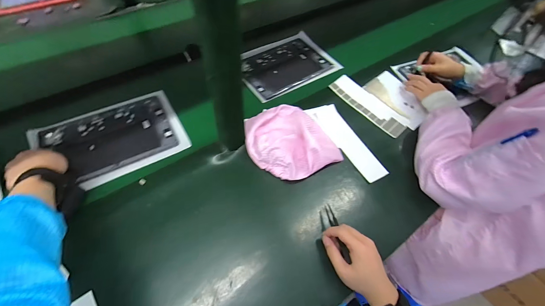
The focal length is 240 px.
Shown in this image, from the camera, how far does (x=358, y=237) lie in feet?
1.27

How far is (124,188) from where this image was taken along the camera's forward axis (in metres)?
0.46

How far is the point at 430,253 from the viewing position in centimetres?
53.5

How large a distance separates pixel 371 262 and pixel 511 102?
0.38 m

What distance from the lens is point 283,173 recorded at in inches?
19.58

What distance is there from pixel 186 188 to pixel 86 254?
0.616 feet

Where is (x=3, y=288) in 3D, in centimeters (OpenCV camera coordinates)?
(-27.0, 13.6, 23.8)

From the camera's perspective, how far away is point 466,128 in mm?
503

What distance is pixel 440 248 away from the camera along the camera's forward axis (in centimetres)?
52.0

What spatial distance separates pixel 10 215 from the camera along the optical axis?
0.29 metres

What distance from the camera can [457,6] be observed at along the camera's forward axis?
1.00 meters

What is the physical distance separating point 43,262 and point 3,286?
0.04 metres

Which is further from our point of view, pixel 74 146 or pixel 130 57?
pixel 130 57

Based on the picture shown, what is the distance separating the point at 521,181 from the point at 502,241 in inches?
5.77

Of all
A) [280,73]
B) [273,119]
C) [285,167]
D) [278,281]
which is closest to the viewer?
[278,281]

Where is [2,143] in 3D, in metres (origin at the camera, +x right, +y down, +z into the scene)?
(-0.554, -0.019, 0.487)

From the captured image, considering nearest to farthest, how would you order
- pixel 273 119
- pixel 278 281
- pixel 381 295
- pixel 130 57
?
pixel 381 295 < pixel 278 281 < pixel 273 119 < pixel 130 57

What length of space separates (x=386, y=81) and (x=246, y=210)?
1.891ft

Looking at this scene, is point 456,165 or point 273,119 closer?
point 456,165

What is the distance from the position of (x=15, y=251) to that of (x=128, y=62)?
859mm

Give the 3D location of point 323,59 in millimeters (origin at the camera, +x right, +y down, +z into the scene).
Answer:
(161, -294, 742)

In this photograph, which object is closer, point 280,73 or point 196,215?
point 196,215

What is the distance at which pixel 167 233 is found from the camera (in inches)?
16.74
